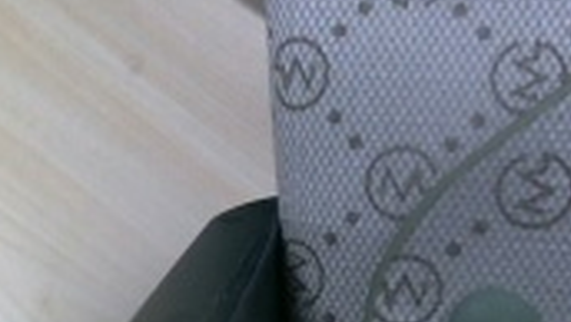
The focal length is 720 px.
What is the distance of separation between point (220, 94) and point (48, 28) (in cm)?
6.1

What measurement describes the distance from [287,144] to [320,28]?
14 millimetres

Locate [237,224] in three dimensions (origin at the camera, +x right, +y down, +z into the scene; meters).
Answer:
(-0.006, 0.008, 0.092)

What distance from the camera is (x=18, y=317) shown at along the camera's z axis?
25.5 cm

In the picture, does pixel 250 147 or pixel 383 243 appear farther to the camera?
pixel 250 147

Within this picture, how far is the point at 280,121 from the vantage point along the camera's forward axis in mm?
83

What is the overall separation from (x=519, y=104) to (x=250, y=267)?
0.03 meters

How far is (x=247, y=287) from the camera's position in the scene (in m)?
0.08

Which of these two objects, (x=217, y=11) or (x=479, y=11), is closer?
(x=479, y=11)

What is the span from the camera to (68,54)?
248 mm

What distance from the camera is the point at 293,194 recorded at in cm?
8.3

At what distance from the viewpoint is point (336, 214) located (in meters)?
0.08

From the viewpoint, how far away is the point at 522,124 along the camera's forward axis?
71 millimetres

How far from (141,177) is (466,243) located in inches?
6.99

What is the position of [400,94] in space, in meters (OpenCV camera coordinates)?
(0.012, -0.007, 0.075)

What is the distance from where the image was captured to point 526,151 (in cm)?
7.1

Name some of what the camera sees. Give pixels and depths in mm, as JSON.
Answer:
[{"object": "grey monogrammed pouch", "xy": [522, 290], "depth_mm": 73}]
